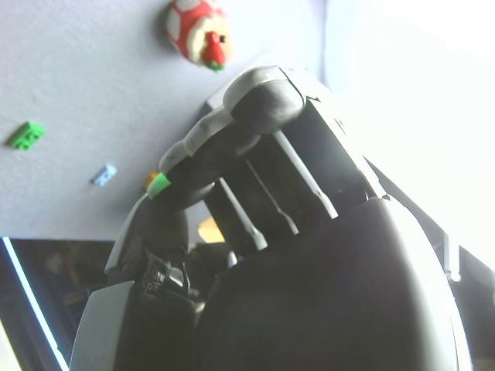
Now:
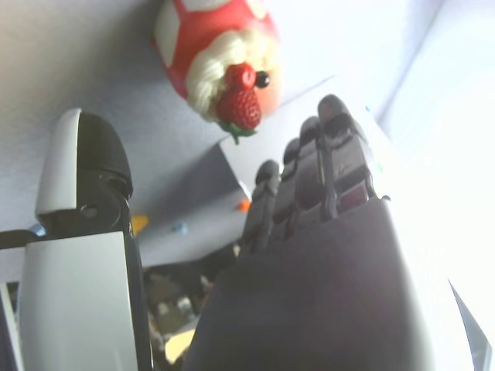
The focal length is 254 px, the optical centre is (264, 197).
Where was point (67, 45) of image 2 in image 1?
[128, 38]
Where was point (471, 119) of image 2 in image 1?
[369, 55]
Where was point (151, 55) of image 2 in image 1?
[165, 40]
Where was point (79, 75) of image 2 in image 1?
[132, 54]
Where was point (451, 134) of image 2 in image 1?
[363, 70]
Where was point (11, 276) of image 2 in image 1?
[77, 232]
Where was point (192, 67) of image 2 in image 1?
[189, 36]
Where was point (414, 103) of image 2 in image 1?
[336, 56]
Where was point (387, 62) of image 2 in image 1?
[305, 30]
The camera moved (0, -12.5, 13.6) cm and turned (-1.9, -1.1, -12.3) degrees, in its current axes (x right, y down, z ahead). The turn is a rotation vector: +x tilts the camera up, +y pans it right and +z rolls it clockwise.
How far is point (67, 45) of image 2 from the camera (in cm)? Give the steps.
In image 1: (128, 38)
Lens distortion: small
With the camera's turn undone = (128, 38) rotated by (1.9, 1.1, 12.3) degrees = (169, 2)
Disparity in x = 169 - 67 = 102 px
Pixels from centre = 169 - 264 = -95 px
Depth = (focal length * move right - pixels from centre * move ahead) / disparity = (254 * 0 - (-95) * 13.6) / 102 = (0 - (-1292)) / 102 = 1292 / 102 = 12.7 cm
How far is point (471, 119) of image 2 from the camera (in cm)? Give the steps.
In image 1: (369, 55)
Lens distortion: small
With the camera's turn undone = (369, 55) rotated by (1.9, 1.1, 12.3) degrees = (406, 69)
Disparity in x = 406 - 471 = -65 px
Pixels from centre = 406 - 264 = 142 px
Depth = (focal length * move right - pixels from centre * move ahead) / disparity = (254 * 0 - 142 * 13.6) / (-65) = (0 - 1931.2) / (-65) = -1931.2 / (-65) = 29.7 cm
